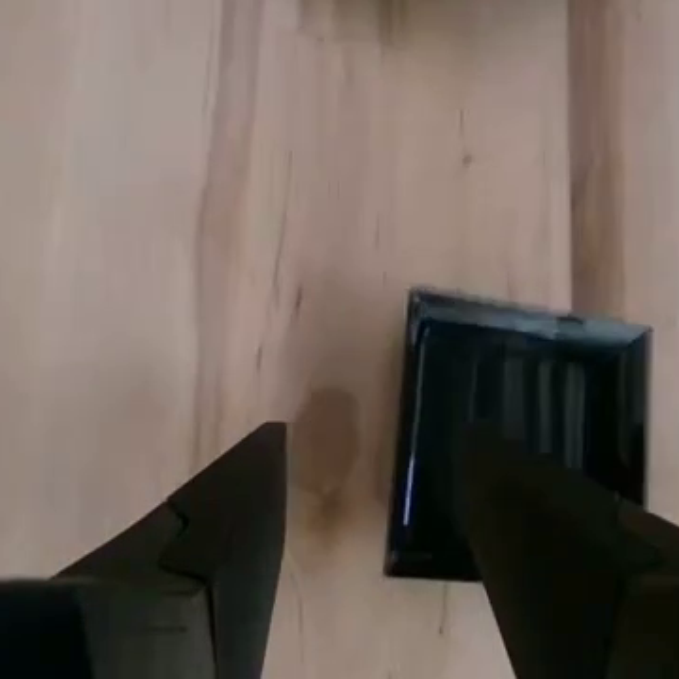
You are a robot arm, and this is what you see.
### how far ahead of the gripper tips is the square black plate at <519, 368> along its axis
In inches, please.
1.5 inches

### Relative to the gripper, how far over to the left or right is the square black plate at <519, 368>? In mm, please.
right by 36 millimeters

